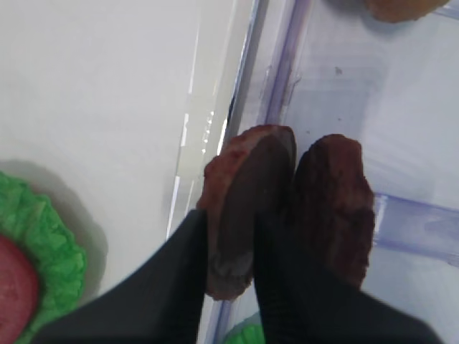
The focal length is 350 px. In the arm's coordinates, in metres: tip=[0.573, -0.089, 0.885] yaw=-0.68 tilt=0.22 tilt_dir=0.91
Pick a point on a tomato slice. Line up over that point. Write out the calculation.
Tomato slice: at (18, 276)
Going straight down, the gripper lands at: (230, 222)
Offset right in the image ≈ -0.115 m
Offset up in the image ≈ -0.050 m
Image right, in the arm's axes = (cos(yaw), sin(yaw)) = (cos(-0.68), sin(-0.68)) = (0.778, -0.629)
Image up, in the arm's axes = (-sin(yaw), cos(yaw)) = (0.629, 0.778)
Move = offset right * image right + offset up * image up = -0.115 * (0.778, -0.629) + (-0.050) * (0.629, 0.778) = (-0.121, 0.033) m
New position = tip + move = (0.573, -0.089) + (-0.121, 0.033) = (0.452, -0.056) m
Distance to move = sqrt((-0.121)^2 + 0.033^2) = 0.125 m
Lined up to begin with (within 0.02 m)? 0.125 >= 0.02, so no
